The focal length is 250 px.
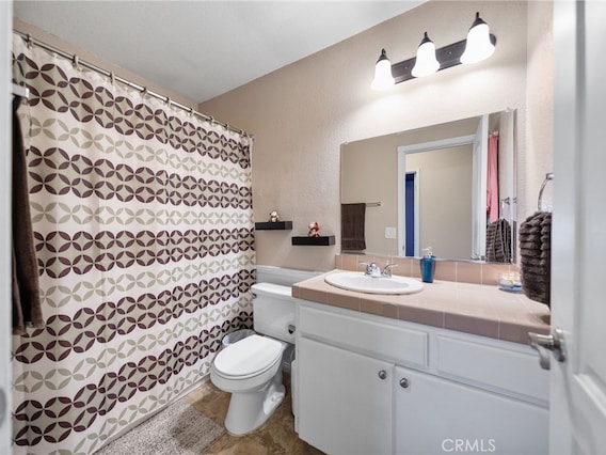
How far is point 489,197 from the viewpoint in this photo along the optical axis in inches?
53.2

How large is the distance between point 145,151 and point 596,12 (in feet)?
5.78

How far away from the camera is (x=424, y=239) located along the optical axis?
59.8 inches

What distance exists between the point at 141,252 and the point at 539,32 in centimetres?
222

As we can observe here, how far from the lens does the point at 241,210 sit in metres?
2.11

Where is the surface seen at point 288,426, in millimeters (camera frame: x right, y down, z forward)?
(-88, 1160, 1437)

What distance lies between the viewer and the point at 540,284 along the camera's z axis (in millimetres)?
837

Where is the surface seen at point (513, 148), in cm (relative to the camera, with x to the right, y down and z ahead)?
(109, -41, 130)

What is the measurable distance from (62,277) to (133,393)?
0.80m

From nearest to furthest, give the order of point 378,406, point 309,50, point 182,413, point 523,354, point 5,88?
point 5,88
point 523,354
point 378,406
point 182,413
point 309,50

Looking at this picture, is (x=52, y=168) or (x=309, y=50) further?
(x=309, y=50)

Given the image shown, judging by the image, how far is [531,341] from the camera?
617mm

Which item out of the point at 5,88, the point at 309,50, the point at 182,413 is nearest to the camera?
the point at 5,88

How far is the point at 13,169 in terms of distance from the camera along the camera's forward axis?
65 centimetres

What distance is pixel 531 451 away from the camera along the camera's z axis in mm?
808

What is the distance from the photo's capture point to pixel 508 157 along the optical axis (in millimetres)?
1310

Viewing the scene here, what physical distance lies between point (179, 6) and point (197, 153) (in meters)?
0.82

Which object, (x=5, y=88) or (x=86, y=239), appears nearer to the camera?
(x=5, y=88)

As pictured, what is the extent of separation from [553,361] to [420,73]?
1454 millimetres

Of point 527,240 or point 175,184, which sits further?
point 175,184

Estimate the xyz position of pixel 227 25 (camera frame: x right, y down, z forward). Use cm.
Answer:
(-49, -130, 157)

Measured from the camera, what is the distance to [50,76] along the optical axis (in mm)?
1073

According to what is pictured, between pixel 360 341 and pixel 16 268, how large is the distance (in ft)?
3.95
